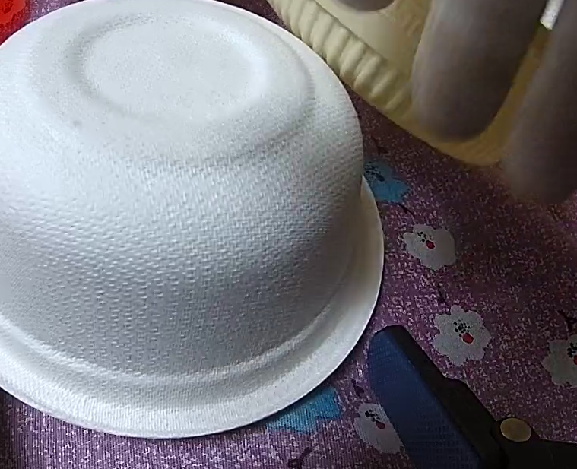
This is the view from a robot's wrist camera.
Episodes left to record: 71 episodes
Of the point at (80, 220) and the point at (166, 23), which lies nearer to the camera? The point at (80, 220) is closer to the camera.
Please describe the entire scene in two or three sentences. A white bowl with a textured surface rests upside down on a purple cloth patterned with white and blue flowers. A pale yellow object with a ridged edge is partly visible at the top, behind blurred greyish finger-like shapes. A dark blue and black object with a small round brass-coloured detail lies at the lower right, and a bit of red shows in the upper left corner.
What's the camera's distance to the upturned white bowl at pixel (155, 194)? It's roughly 3.0 inches from the lens.
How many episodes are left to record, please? 71 episodes
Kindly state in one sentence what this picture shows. The picture shows a close view of a white bowl on a floral purple cloth, with a pale yellow ridged object and a dark blue and black object partly in view nearby.
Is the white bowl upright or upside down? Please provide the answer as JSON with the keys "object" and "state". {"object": "white bowl", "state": "upside down"}
